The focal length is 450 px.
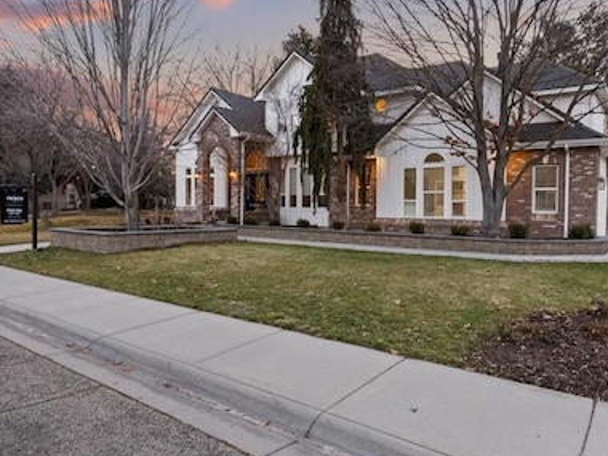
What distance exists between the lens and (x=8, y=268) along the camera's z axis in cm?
1109

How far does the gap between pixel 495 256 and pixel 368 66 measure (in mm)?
8892

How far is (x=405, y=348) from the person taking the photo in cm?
491

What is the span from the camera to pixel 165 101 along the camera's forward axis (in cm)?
1490

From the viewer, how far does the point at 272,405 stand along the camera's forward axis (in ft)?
12.4

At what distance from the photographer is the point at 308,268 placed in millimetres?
10060

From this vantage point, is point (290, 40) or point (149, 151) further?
point (290, 40)

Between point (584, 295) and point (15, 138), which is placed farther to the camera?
point (15, 138)

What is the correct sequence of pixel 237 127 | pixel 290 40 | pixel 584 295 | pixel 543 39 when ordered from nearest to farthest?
pixel 584 295
pixel 543 39
pixel 237 127
pixel 290 40

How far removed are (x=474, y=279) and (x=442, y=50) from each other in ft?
25.9

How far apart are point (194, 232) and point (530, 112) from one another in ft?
39.0

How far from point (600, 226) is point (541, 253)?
5.60 m

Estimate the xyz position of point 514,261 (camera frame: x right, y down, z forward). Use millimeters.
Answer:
(5274, 824, 10891)

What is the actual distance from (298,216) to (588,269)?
12.9 meters

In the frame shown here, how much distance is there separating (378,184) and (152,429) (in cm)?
1540

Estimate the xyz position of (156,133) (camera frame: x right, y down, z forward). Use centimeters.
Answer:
(-439, -288, 1412)

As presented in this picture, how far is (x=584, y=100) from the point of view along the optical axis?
51.9 ft

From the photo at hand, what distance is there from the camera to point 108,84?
13.3 m

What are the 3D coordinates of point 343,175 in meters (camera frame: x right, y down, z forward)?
(1.70, -2.22, 18.73)

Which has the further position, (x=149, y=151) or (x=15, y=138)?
(x=15, y=138)

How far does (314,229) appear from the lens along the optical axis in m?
16.9

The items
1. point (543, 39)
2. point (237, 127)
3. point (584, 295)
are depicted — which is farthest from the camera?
point (237, 127)

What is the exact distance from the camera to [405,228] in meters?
17.4
